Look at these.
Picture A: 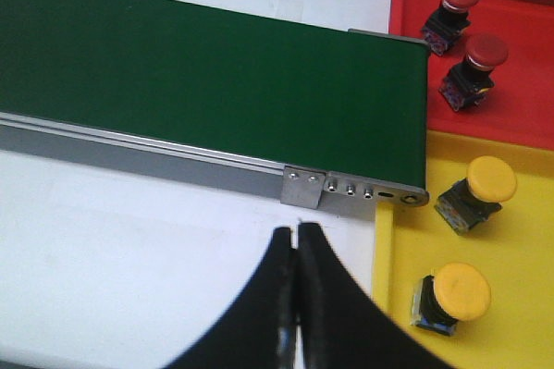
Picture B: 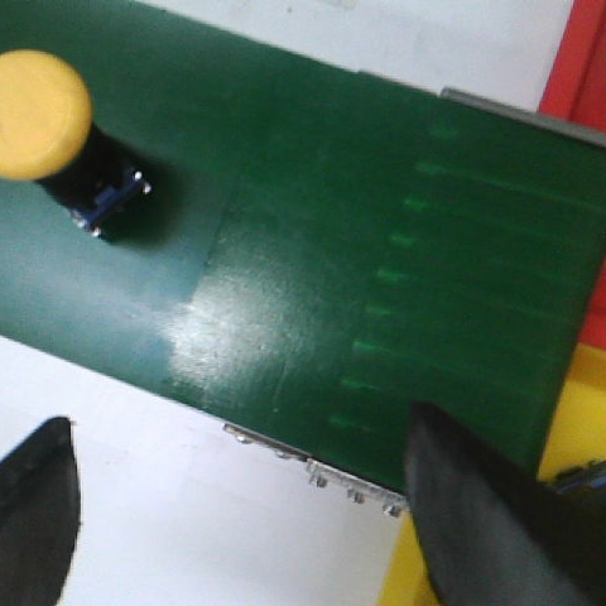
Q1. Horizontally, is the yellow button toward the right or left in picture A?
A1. Right.

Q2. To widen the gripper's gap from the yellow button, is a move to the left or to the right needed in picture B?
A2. Right.

